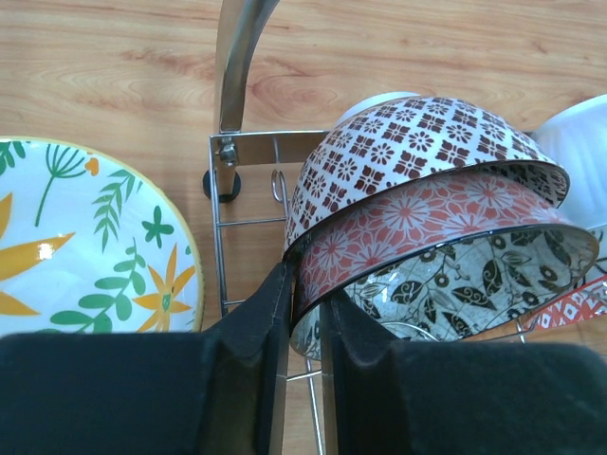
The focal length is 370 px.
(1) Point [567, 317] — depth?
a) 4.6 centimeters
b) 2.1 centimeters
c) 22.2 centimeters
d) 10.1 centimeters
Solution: c
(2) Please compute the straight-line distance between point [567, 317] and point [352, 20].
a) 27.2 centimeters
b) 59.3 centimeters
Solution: a
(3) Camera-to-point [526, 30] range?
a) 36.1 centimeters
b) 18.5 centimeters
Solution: a
